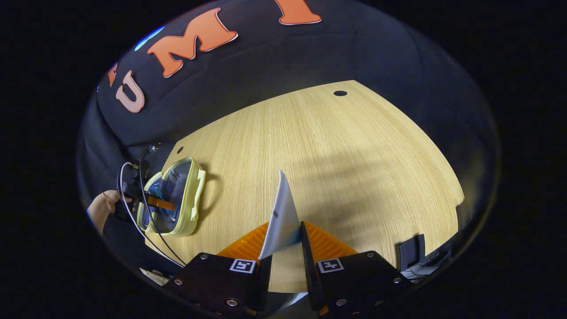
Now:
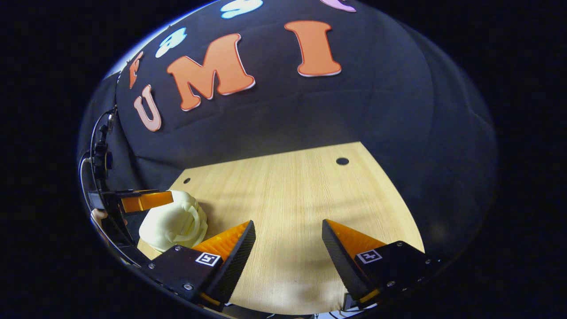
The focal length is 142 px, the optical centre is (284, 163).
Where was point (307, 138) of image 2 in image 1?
[298, 79]
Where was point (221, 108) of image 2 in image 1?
[205, 64]
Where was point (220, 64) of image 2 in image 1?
[201, 29]
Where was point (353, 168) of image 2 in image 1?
[352, 99]
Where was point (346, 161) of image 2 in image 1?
[343, 95]
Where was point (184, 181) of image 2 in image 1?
[177, 152]
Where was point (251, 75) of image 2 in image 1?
[233, 31]
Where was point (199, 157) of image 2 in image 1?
[189, 121]
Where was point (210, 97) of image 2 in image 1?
[192, 57]
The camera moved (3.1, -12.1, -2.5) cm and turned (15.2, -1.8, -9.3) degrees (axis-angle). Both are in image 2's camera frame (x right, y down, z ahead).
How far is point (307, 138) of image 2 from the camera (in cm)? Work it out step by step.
In image 1: (298, 79)
Lens distortion: too large to triangulate
Depth by eye ≈ 61.7 cm
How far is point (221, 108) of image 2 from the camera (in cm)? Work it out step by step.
In image 1: (205, 64)
Lens distortion: too large to triangulate
Depth by eye ≈ 50.0 cm
